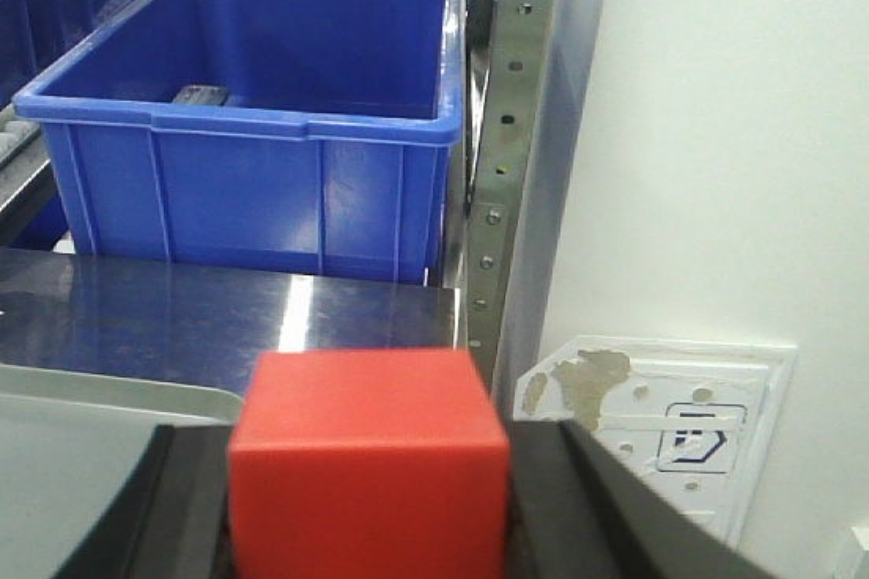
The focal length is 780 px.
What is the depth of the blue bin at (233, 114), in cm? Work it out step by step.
Physical span: about 34.1 cm
Opposite edges: (16, 98), (459, 132)
Span in pixels = sqrt((459 - 16)^2 + (132 - 98)^2) = 444 px
Depth = focal length * physical span / span in pixels = 780 * 34.1 / 444 = 59.9 cm
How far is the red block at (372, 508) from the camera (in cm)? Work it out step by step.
Physical span: about 3.2 cm
Opposite edges: (230, 508), (504, 508)
Span in pixels = 504 - 230 = 274 px
Depth = focal length * physical span / span in pixels = 780 * 3.2 / 274 = 9.1 cm
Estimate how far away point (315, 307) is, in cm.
59.9
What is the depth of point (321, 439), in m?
0.085
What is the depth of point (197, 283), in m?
0.624
